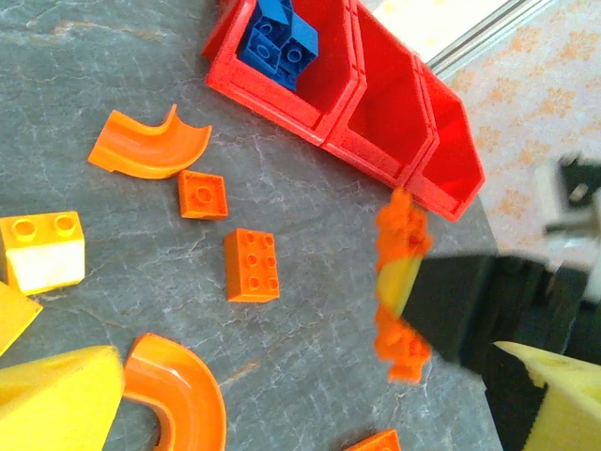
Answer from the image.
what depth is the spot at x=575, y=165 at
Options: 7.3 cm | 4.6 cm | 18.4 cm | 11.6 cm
18.4 cm
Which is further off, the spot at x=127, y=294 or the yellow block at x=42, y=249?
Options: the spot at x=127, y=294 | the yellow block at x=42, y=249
the spot at x=127, y=294
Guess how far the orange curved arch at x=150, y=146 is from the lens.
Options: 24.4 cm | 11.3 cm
24.4 cm
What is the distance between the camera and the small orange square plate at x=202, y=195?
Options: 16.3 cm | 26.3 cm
26.3 cm
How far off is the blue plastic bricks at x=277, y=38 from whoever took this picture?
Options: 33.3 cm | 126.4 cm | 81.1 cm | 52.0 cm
33.3 cm
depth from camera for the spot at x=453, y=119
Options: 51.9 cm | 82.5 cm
51.9 cm
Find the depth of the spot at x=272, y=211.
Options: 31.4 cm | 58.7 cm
31.4 cm
